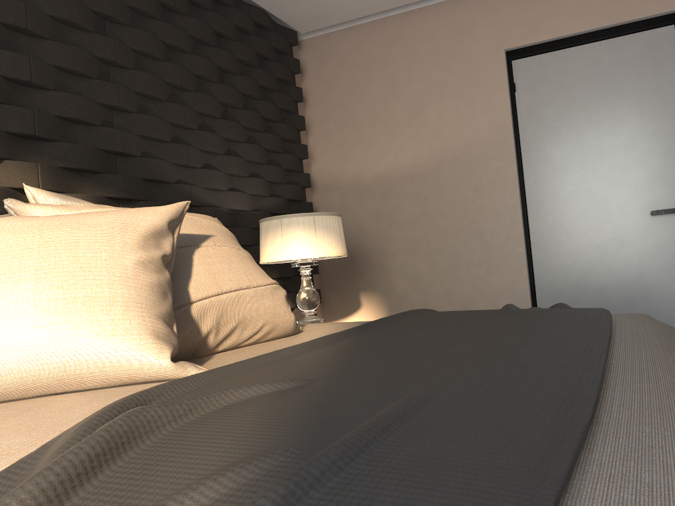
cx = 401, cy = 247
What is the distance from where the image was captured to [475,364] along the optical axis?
0.89m

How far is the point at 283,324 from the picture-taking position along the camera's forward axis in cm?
160

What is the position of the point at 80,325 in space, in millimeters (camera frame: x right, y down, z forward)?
(-559, 136, 1009)

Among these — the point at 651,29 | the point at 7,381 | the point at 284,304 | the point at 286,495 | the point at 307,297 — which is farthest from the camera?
the point at 651,29

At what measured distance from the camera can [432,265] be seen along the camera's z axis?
3829 mm

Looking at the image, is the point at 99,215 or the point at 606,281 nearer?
the point at 99,215

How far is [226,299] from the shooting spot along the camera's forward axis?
1415 millimetres

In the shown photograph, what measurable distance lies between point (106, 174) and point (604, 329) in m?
2.10

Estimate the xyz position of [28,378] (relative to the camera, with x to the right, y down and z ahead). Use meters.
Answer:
(-0.63, 0.22, 0.99)

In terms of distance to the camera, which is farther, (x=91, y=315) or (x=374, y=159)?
(x=374, y=159)

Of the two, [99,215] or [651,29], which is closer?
[99,215]

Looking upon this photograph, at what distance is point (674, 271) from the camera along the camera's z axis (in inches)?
131

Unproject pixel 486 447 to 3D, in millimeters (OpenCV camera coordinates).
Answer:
(81, 191, 551)

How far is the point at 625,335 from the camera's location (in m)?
1.29

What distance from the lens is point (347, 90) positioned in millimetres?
4064

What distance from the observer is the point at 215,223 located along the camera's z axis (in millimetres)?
1659

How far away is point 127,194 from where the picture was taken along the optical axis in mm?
2498

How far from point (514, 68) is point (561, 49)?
299 mm

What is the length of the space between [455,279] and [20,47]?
258 centimetres

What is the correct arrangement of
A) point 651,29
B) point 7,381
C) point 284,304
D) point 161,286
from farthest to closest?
point 651,29 > point 284,304 > point 161,286 > point 7,381

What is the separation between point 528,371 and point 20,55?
2.20 m

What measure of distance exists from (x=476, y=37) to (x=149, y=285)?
311 cm

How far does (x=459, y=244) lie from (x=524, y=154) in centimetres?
70
